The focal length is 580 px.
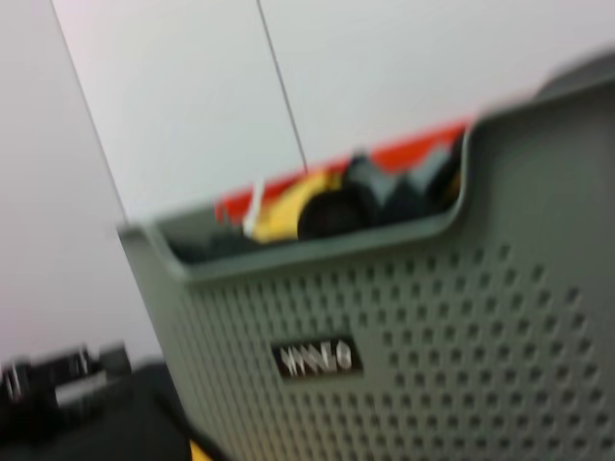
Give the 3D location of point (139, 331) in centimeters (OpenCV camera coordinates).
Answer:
(-26.8, 15.4, 90.0)

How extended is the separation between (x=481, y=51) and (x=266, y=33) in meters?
0.253

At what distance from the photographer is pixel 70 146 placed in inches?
34.33

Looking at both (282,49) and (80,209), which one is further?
(80,209)

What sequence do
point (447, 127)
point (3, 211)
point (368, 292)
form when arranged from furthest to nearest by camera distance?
1. point (3, 211)
2. point (447, 127)
3. point (368, 292)

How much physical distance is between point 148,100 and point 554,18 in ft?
1.731

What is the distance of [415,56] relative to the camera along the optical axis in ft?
1.949

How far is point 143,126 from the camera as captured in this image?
0.827 metres

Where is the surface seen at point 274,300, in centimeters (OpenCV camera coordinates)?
(-2.4, 4.0, 34.4)

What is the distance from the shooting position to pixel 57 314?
2.663 ft

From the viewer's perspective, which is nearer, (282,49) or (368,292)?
(368,292)

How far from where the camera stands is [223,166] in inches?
29.87

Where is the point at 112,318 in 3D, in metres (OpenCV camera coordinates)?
(-0.299, 0.129, 0.870)

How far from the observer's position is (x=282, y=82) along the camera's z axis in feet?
2.255

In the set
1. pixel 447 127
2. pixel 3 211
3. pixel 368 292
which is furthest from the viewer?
pixel 3 211

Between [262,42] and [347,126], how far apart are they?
0.143m

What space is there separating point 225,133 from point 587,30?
0.425 m

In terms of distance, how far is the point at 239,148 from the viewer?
29.08 inches

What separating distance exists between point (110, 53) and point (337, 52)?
0.370 metres

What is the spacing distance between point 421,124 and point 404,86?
0.043m

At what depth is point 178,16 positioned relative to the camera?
73.9cm

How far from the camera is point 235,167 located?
29.46 inches
